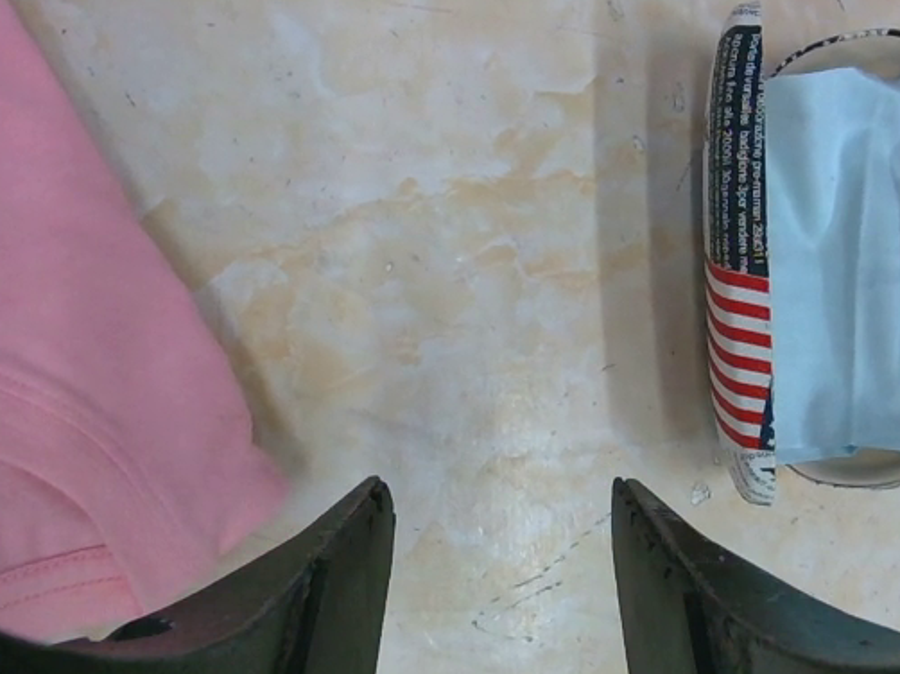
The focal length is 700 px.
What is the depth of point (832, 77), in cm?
23.2
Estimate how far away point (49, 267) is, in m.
0.173
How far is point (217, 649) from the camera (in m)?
0.064
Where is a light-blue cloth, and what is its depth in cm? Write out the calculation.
Location: (841, 124)
Endpoints: (840, 70), (844, 454)
Size in pixels = √((844 − 840)² + (454 − 70)²) = 384 px
Physical size ≈ 13.2 cm
Depth = focal length × physical size / size in pixels = 700 × 13.2 / 384 = 24.1 cm
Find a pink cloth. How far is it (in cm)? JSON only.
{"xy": [92, 470], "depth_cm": 17.6}
